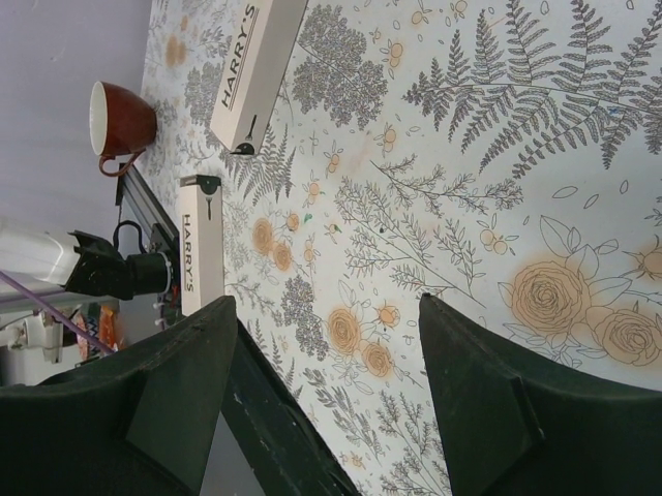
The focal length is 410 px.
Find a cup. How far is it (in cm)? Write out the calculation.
Position in the image: (122, 121)
Edges: (90, 129), (156, 129)
Apparent span = 156 - 90 = 66 px
Real span: about 10.7 cm
Depth = focal length * real span / apparent span = 410 * 10.7 / 66 = 66.5 cm
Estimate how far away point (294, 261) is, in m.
0.40
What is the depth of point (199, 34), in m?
0.53
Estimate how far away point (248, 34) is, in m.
0.37
